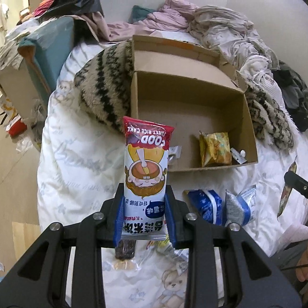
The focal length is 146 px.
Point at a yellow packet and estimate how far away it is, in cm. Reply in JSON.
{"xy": [214, 151], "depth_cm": 31.4}
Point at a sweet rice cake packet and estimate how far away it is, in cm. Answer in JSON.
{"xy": [146, 180], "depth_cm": 10.1}
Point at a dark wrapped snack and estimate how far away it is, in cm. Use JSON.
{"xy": [124, 249], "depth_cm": 21.9}
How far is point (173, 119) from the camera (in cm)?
35.2
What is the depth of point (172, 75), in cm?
25.3
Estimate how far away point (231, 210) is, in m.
0.247
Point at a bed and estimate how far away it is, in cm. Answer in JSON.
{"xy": [77, 154], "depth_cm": 30.2}
